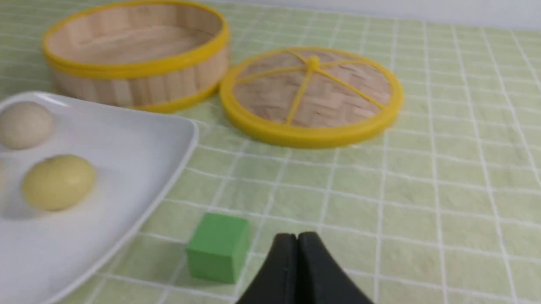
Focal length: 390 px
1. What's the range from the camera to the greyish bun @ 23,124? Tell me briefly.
The greyish bun @ 23,124 is at a depth of 38.7 cm.
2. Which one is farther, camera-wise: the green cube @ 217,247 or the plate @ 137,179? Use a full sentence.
Given the green cube @ 217,247 and the plate @ 137,179, the farther one from the lens is the plate.
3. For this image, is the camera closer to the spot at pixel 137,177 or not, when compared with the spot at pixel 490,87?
yes
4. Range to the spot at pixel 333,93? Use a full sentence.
The estimated depth of the spot at pixel 333,93 from the camera is 44.3 cm.
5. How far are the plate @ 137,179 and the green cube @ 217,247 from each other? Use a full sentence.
distance from the plate @ 137,179 to the green cube @ 217,247 is roughly 13.8 cm
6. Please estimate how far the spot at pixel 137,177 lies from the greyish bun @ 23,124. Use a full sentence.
Taking depth into account, the spot at pixel 137,177 and the greyish bun @ 23,124 are 12.7 cm apart.
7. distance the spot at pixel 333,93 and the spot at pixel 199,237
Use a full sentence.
In the real scene, the spot at pixel 333,93 and the spot at pixel 199,237 are separated by 24.3 cm, point to point.
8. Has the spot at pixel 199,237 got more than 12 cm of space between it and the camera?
yes
